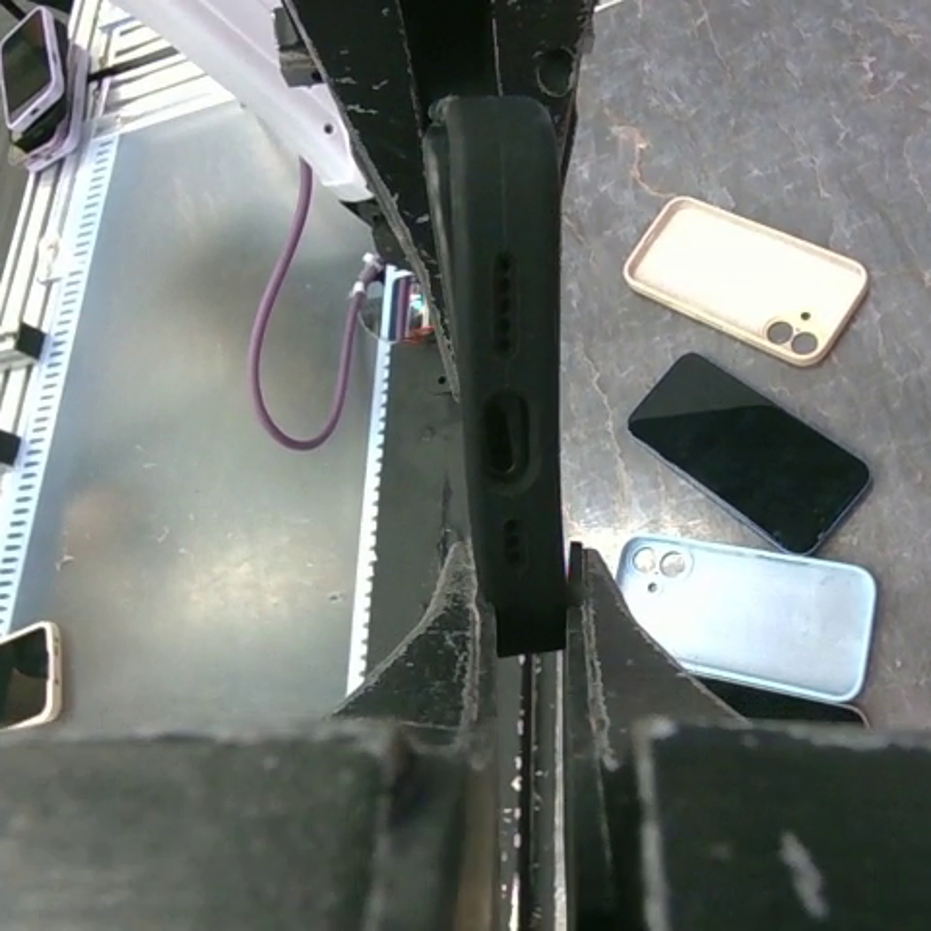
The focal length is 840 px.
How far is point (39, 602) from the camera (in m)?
0.693
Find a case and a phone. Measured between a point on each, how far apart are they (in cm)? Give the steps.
Case: pixel (759, 615), depth ~ 48.4 cm
Phone: pixel (759, 460), depth ~ 50.8 cm
Difference across the image ~ 9.0 cm
Depth difference = 50.8 - 48.4 = 2.4 cm
Total distance = sqrt(difference across the image**2 + depth difference**2) = sqrt(9.0**2 + 2.4**2) = 9.3 cm
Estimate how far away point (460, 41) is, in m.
0.159
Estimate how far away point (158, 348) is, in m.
0.741
